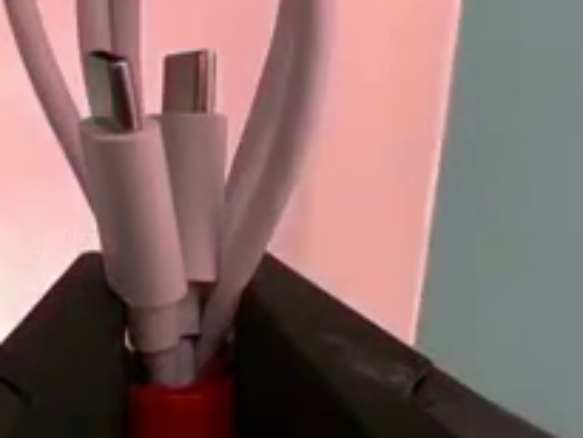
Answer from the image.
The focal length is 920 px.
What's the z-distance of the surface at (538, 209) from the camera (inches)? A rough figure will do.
roughly 12 inches
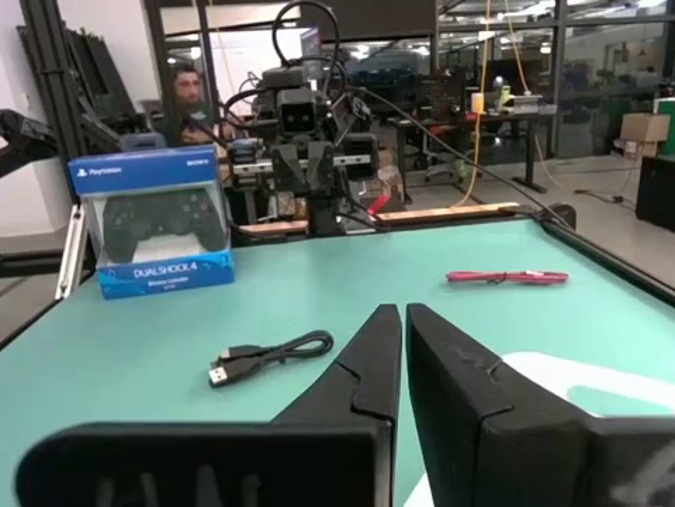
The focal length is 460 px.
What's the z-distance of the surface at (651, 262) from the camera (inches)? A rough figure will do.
roughly 101 inches
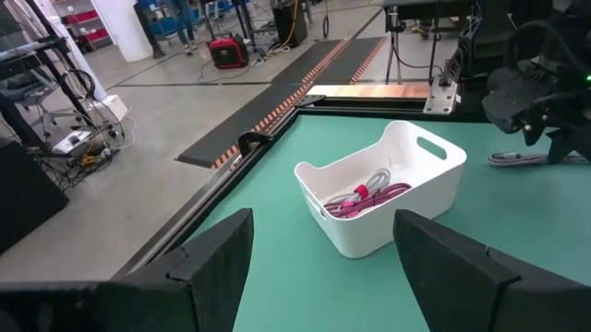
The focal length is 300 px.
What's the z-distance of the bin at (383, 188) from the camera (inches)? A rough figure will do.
roughly 18 inches
